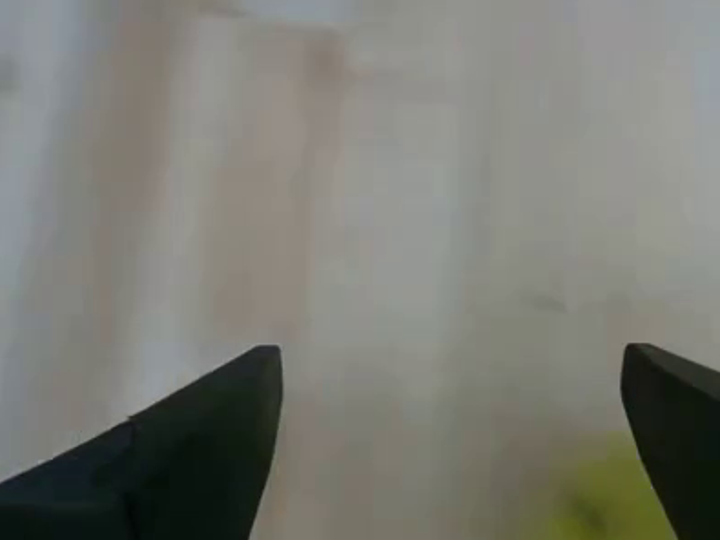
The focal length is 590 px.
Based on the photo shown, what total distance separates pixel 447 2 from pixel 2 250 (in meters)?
0.153

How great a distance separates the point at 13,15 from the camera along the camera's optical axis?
18.9cm

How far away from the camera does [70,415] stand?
0.557 ft

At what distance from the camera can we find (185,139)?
181 mm

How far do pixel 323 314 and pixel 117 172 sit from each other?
0.074 metres

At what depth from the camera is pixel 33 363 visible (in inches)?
6.79

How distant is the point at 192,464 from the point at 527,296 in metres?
0.122

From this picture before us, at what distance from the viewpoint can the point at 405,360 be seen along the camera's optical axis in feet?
0.555

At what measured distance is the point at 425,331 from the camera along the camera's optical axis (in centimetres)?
17.0

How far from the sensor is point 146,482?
0.205 feet

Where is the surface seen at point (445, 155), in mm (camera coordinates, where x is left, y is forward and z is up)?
(-26, 178, 35)

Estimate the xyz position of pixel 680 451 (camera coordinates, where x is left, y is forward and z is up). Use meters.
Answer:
(-0.048, 0.085, -0.027)

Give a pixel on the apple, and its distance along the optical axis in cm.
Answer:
(604, 519), 16.0 cm

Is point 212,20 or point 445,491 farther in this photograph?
point 212,20

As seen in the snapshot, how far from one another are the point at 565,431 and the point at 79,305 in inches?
5.65

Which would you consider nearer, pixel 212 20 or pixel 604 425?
pixel 604 425

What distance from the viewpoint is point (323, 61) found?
0.604 ft
